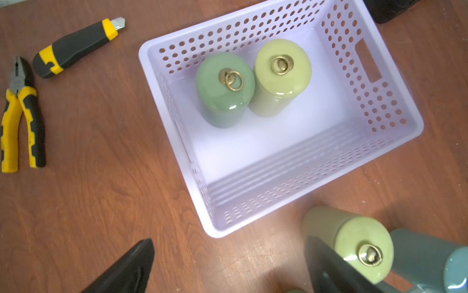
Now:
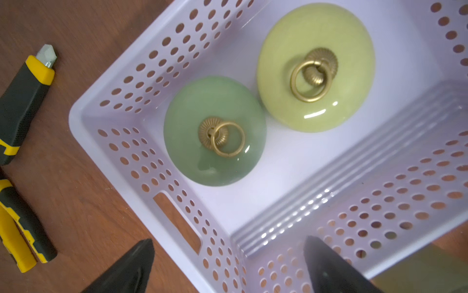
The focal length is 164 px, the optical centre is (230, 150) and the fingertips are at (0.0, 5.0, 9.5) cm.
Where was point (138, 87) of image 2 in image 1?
[182, 53]
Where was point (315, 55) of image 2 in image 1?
[284, 56]
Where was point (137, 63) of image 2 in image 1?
[191, 36]
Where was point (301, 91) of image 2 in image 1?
[275, 69]
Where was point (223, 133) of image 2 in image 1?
[232, 77]
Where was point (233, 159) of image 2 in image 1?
[233, 94]
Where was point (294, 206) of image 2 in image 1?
[256, 174]
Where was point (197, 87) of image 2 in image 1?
[223, 54]
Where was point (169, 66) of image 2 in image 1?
[204, 50]
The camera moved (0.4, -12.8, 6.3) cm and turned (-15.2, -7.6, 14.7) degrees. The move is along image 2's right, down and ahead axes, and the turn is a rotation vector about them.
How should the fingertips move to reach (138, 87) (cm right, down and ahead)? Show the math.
Match in image 1: (182, 53)
Lens distortion: small, but non-square pixels can throw off triangulation
Depth ≈ 16.0 cm
Right of the camera ≈ -8.9 cm
Down from the camera ≈ -5.8 cm
Offset = (right, down, depth) − fingertips = (-8.9, -5.8, 16.0) − (0.0, 5.0, 9.5) = (-8.9, -10.8, 6.5) cm
Would closing now pinch that exact spot? no
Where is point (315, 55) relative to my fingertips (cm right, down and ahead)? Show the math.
Match in image 1: (284, 56)
Lens distortion: small, but non-square pixels can throw off triangulation
Depth ≈ 10.4 cm
Right of the camera ≈ 5.4 cm
Down from the camera ≈ -5.7 cm
Offset = (right, down, depth) − fingertips = (5.4, -5.7, 10.4) − (0.0, 5.0, 9.5) = (5.4, -10.7, 0.9) cm
Would closing now pinch that exact spot? no
